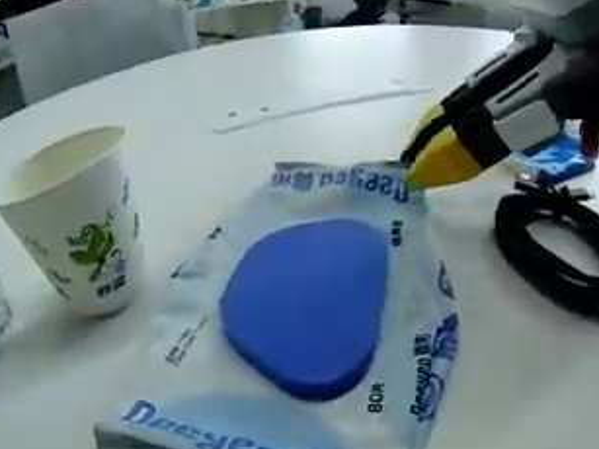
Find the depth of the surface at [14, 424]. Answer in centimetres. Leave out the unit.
14.2
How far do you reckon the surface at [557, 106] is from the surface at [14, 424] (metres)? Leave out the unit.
0.306
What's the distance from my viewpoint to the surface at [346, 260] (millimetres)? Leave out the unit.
203
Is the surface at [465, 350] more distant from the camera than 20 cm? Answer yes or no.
no
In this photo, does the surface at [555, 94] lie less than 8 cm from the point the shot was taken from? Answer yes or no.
no
